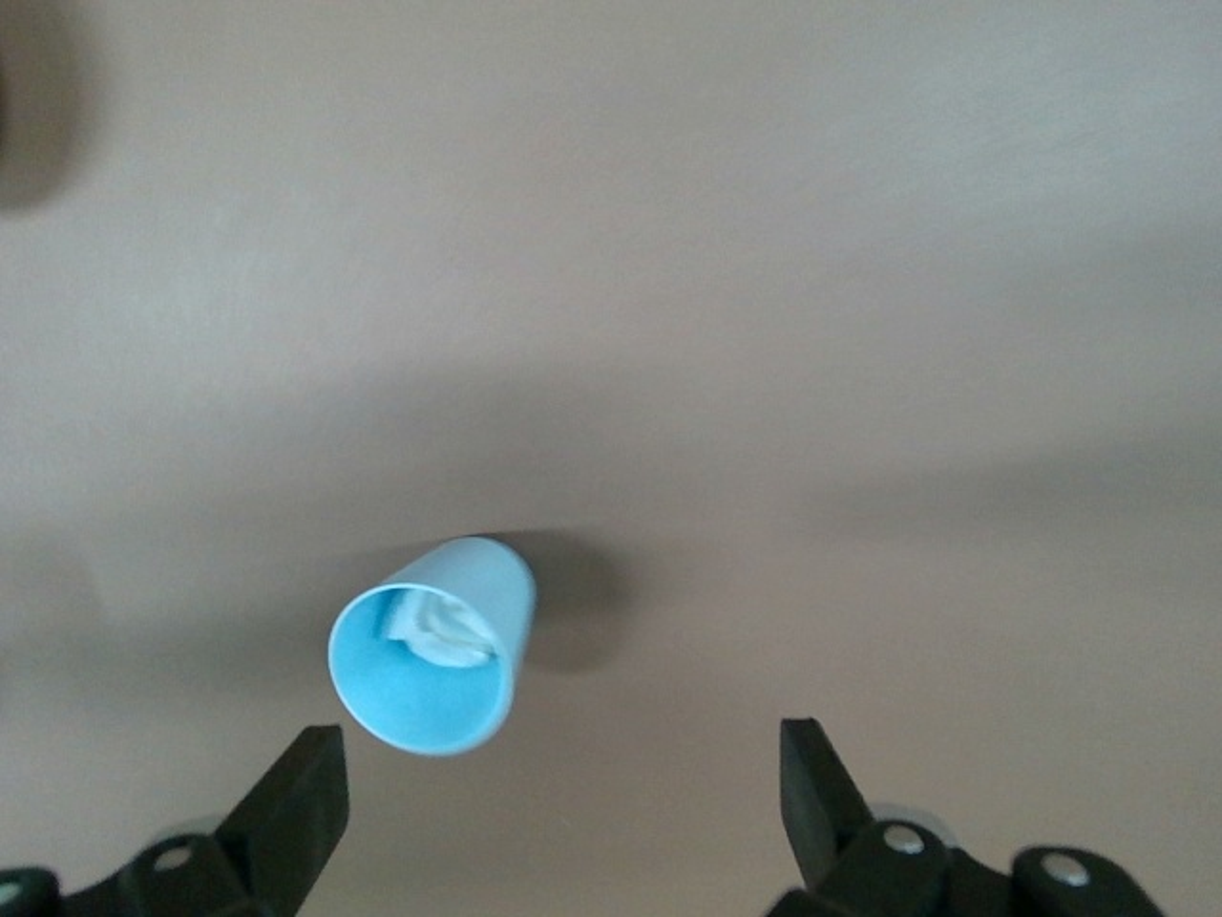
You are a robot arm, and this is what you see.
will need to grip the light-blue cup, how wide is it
approx. 7.7 centimetres
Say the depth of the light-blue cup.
approx. 33.6 centimetres
